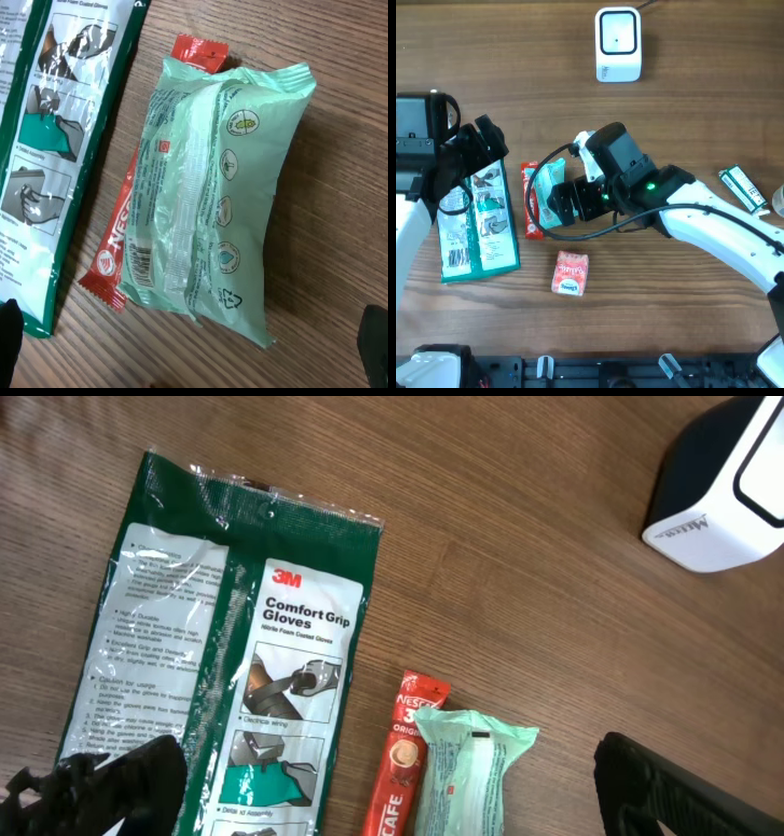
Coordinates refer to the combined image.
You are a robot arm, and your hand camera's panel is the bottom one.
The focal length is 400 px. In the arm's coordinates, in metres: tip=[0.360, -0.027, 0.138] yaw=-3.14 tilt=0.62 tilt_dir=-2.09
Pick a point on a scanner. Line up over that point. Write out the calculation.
Scanner: at (723, 487)
Where the gripper would land: (309, 693)
Error right in the picture ~ 0.280 m
Error up in the picture ~ 0.142 m
Picture right, in the arm's axes = (cos(yaw), sin(yaw)) = (cos(-3.14), sin(-3.14)) = (-1.000, -0.002)
Picture up, in the arm's axes = (-sin(yaw), cos(yaw)) = (0.002, -1.000)
Move = error right * picture right + error up * picture up = 0.280 * (-1.000, -0.002) + 0.142 * (0.002, -1.000) = (-0.280, -0.143) m
Goal = tip + move = (0.360, -0.027) + (-0.280, -0.143) = (0.080, -0.170) m
Length of the move = sqrt((-0.280)**2 + (-0.143)**2) = 0.314 m
Lined up before the move (within 0.02 m)? 0.314 >= 0.02, so no
